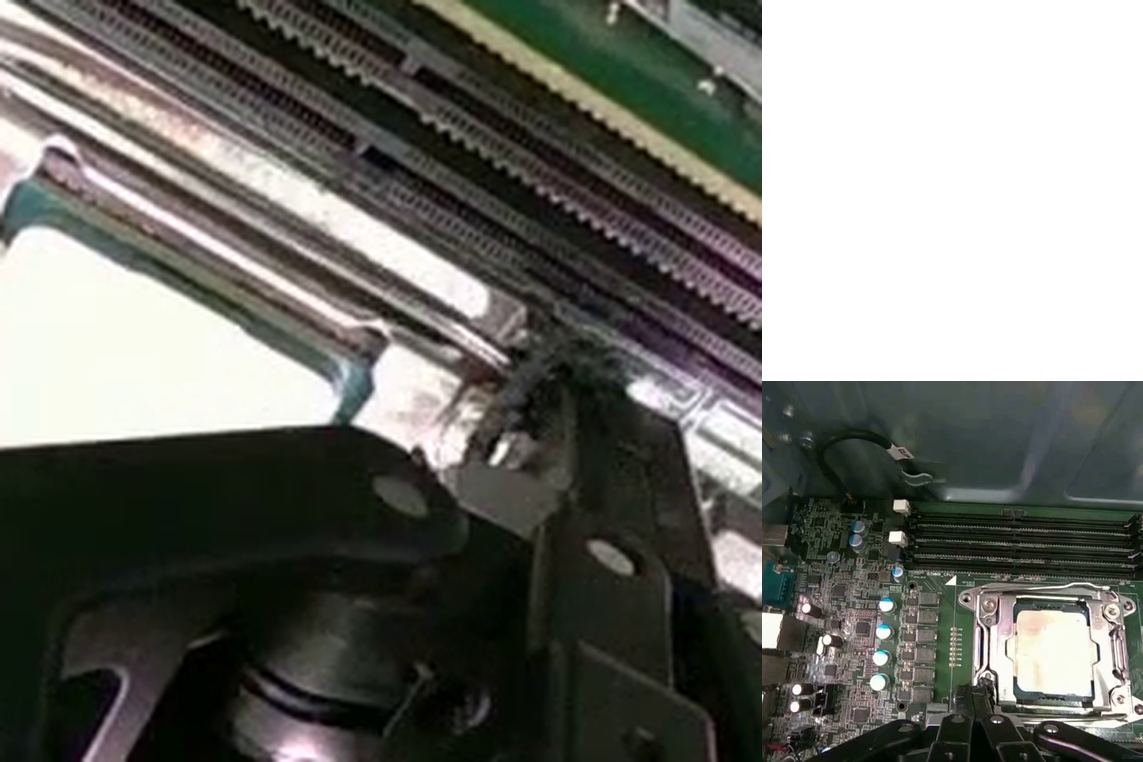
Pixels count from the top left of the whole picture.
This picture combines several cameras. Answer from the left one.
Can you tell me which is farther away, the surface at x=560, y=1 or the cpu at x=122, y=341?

the cpu at x=122, y=341

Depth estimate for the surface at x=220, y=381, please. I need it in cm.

16.2 cm

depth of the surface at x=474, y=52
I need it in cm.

13.7 cm

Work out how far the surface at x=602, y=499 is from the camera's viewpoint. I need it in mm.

143 mm

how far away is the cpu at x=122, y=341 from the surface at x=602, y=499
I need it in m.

0.056 m

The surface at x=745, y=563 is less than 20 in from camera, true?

yes

